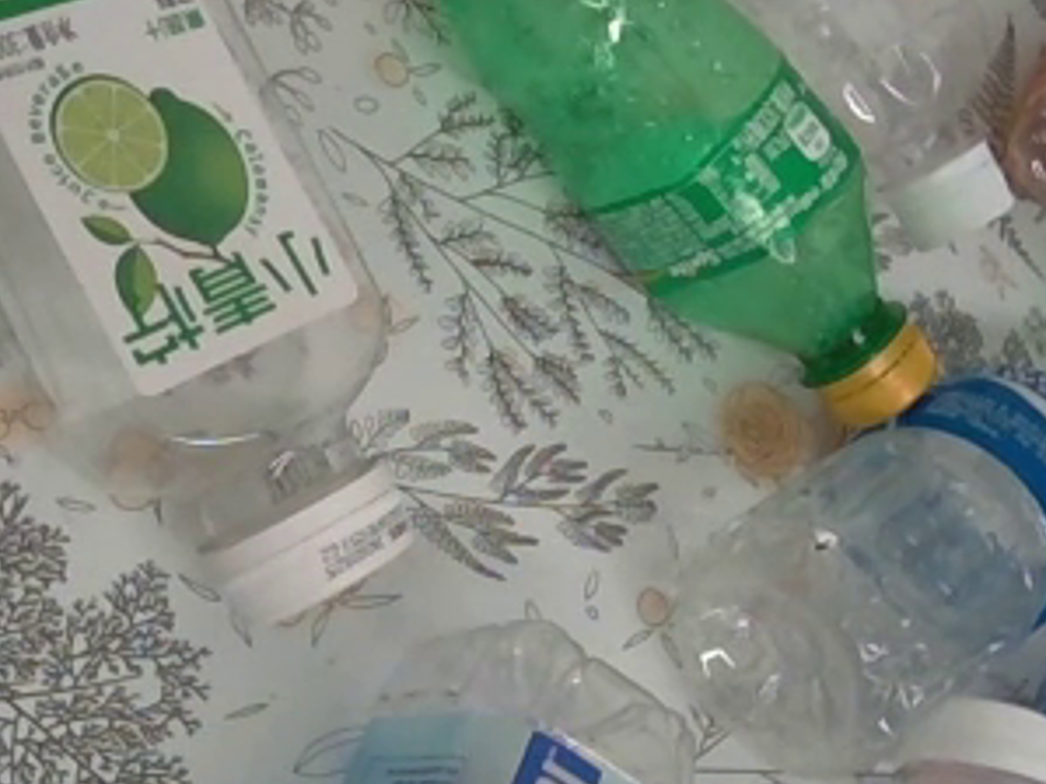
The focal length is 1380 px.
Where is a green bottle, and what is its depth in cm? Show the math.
Location: (718, 180)
Opposite edges: (607, 234), (795, 77)
Apparent size = √((795 − 607)² + (234 − 77)²) = 245 px
True size ≈ 5.8 cm
Depth = focal length × true size ÷ apparent size = 1380 × 5.8 ÷ 245 = 32.7 cm
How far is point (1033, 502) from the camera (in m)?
0.33
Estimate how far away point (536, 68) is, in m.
0.33
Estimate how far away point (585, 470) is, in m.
0.34
